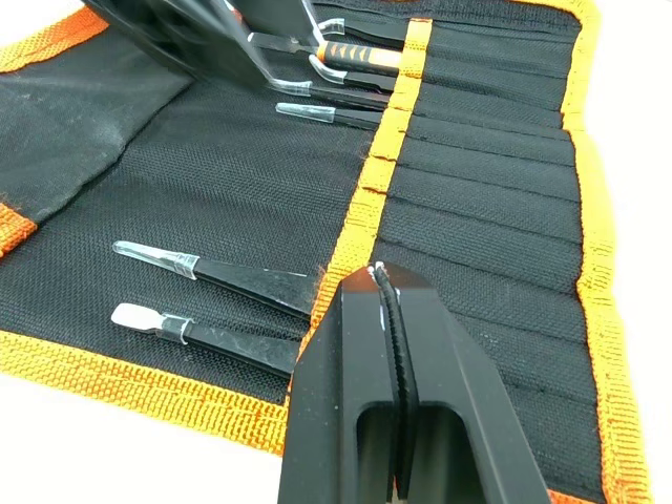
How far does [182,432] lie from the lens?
89mm

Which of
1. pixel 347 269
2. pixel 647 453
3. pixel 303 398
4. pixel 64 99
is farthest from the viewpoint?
pixel 64 99

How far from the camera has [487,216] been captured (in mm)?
121

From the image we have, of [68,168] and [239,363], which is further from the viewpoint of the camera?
[68,168]

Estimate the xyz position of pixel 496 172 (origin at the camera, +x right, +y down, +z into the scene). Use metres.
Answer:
(0.052, -0.025, 0.134)

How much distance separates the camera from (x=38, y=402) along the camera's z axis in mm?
91

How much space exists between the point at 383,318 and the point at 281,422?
3.7 centimetres

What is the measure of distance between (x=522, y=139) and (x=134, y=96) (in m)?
0.14

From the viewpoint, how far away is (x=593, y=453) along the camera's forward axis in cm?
8.3

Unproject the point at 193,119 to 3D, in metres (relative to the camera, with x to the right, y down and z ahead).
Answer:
(-0.054, -0.049, 0.154)

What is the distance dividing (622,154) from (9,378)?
18.9 cm

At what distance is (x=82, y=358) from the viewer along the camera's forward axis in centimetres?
9.5

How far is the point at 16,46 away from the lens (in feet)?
0.55

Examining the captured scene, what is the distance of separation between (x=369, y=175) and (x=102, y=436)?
0.327 ft

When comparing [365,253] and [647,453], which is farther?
[365,253]

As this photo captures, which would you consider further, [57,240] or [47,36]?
[47,36]

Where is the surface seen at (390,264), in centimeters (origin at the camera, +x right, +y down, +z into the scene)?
(1.2, 0.3, 9.7)

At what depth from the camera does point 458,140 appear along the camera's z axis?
0.15 meters

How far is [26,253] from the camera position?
0.11 meters

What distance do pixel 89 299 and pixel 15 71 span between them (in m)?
0.12

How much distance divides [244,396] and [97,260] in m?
0.06

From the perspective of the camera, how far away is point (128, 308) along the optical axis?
106 millimetres

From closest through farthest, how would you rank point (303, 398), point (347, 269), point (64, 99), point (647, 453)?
point (303, 398)
point (647, 453)
point (347, 269)
point (64, 99)
